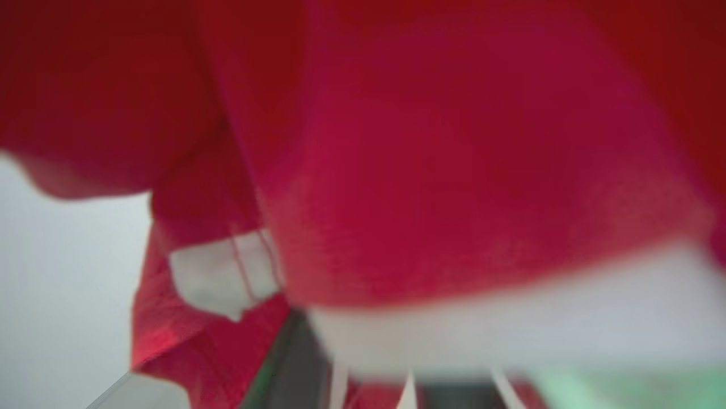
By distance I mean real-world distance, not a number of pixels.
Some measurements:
As the crow flies, the point at (129, 220) to the point at (98, 292) is 0.145 meters.
The z-distance from the camera to the point at (81, 316) is 0.484 meters.
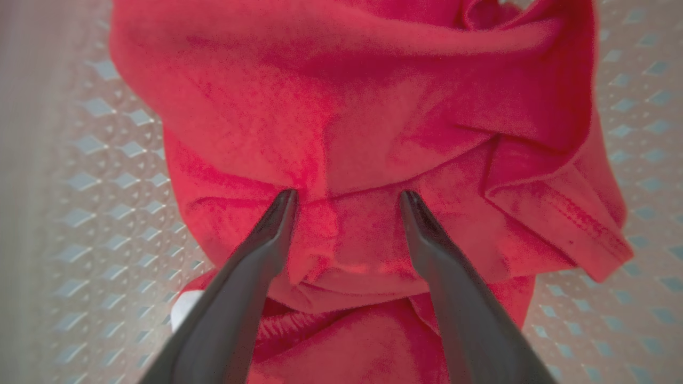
As the crow flies, the point at (112, 127) to the point at (96, 270) is 0.051 meters.
The z-distance from the camera to the point at (628, 58) is 0.113 meters.
